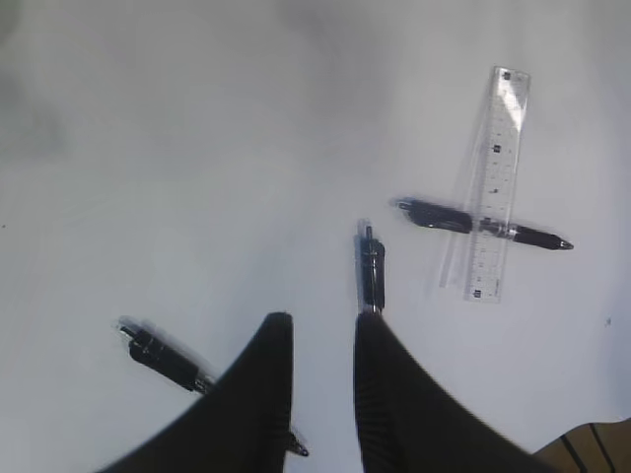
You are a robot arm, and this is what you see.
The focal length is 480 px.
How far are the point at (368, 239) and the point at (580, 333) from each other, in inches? 8.0 inches.
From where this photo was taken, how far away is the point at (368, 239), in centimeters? 31.2 centimeters.
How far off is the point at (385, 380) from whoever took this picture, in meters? 0.086 meters.
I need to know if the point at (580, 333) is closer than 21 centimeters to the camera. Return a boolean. False
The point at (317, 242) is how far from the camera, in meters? 0.305 meters.
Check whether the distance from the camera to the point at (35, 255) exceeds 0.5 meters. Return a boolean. False
